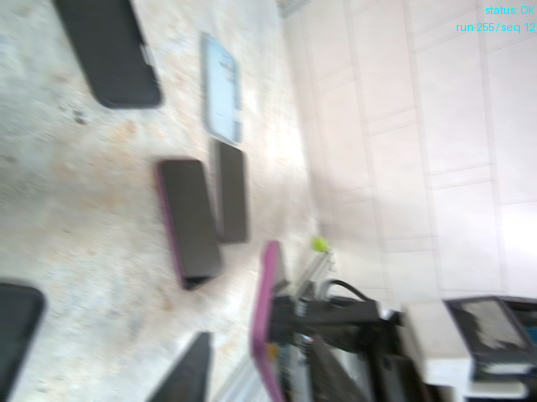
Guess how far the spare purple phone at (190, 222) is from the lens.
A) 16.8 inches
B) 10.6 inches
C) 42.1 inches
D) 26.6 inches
B)
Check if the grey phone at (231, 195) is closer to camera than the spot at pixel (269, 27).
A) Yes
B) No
A)
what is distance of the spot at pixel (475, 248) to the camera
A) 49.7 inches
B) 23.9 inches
B)
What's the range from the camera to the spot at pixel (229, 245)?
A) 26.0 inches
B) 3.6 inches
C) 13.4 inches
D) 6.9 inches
C)
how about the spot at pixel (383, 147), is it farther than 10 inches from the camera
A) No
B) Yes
B)
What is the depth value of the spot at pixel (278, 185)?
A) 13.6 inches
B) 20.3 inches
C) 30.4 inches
B)
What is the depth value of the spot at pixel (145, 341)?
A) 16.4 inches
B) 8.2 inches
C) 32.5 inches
B)
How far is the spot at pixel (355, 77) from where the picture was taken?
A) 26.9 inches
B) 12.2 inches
A)
